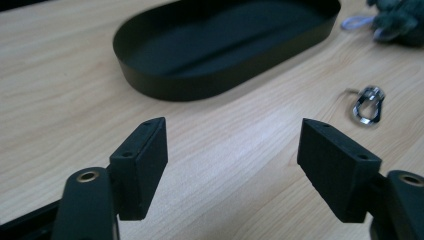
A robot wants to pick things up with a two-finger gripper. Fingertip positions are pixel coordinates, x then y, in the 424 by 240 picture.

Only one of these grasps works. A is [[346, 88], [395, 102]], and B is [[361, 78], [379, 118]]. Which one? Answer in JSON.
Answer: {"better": "A", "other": "slips"}

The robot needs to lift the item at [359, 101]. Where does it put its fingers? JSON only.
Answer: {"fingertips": [[328, 93], [412, 126]]}

